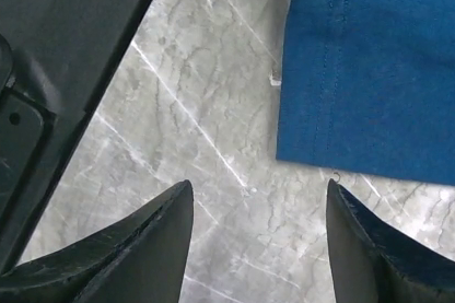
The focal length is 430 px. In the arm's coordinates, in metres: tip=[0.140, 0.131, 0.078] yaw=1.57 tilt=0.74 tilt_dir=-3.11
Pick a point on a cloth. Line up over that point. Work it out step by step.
Cloth: at (450, 48)
Where the gripper would land: (267, 157)
Error right in the image ≈ 0.089 m
Error up in the image ≈ 0.055 m
Image right, in the arm's axes = (cos(yaw), sin(yaw)) = (cos(1.57), sin(1.57)) = (0.001, 1.000)
Image up, in the arm's axes = (-sin(yaw), cos(yaw)) = (-1.000, 0.001)
Move = error right × image right + error up × image up = 0.089 × (0.001, 1.000) + 0.055 × (-1.000, 0.001) = (-0.055, 0.089) m
Goal = tip + move = (0.140, 0.131) + (-0.055, 0.089) = (0.085, 0.220) m
Length of the move = √((-0.055)² + 0.089²) = 0.105 m
Lined up to begin with (within 0.02 m)? 0.105 ≥ 0.02, so no
